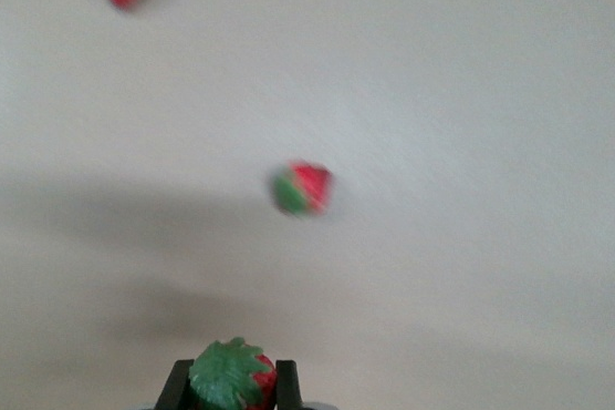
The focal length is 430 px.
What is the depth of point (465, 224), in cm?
27.1
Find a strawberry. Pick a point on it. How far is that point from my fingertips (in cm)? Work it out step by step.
Where the fingertips would meet: at (235, 383), depth ≈ 16.4 cm
Strawberry: at (232, 376), depth ≈ 13.9 cm
Ahead = object depth − fingertip depth = 13.9 − 16.4 = -2.5 cm
Right of the fingertips ≈ 0.1 cm
Down from the fingertips ≈ -1.1 cm
Total distance = √(ahead² + right² + down²) = √((-2.5)² + 0.1² + (-1.1)²) = 2.7 cm
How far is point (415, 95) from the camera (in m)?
0.260
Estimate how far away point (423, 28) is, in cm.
25.5
